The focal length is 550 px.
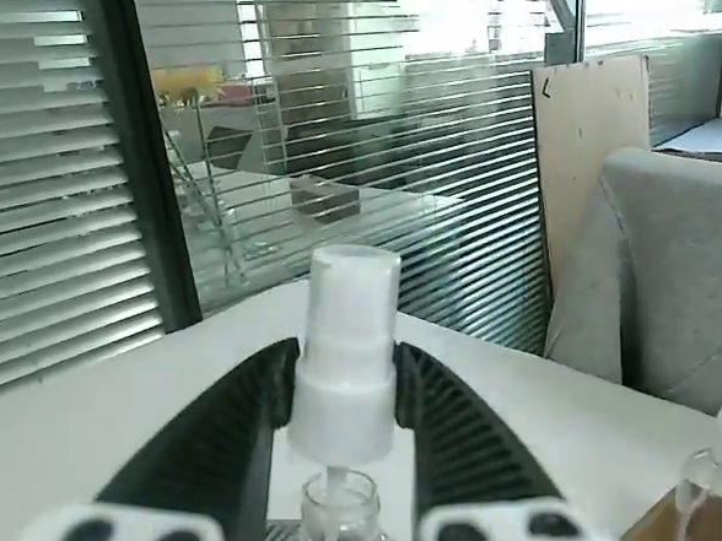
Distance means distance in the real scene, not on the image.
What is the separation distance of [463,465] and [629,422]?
1.397 ft

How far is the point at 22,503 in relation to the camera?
438 millimetres

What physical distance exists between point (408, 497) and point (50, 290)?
0.489 metres

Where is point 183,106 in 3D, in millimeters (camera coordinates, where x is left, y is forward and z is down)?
(232, 725, -215)

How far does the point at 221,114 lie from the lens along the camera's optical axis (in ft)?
2.493

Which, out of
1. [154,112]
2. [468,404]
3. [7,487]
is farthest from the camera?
[154,112]

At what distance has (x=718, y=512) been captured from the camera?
294 millimetres

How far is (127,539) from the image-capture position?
0.232ft

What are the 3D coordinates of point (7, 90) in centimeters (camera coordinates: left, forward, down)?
(37.6, 59.1, -19.2)

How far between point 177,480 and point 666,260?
1.494 feet

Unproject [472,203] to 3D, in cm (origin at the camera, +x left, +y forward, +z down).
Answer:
(-22.9, 113.6, -13.9)

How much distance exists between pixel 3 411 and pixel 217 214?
349 mm

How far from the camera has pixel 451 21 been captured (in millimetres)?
1001

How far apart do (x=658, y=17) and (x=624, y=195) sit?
128.5 centimetres

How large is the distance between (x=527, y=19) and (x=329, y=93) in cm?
52.2

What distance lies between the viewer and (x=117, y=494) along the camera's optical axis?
0.081 m

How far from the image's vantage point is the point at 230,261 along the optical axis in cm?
80.8

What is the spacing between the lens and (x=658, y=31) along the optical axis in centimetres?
145.8

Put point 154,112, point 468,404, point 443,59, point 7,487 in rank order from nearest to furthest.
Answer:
point 468,404 < point 7,487 < point 154,112 < point 443,59

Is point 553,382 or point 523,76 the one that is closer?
point 553,382

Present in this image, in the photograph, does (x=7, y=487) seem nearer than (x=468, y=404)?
No

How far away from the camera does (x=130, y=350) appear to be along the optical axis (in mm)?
671

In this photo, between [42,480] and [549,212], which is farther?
[549,212]
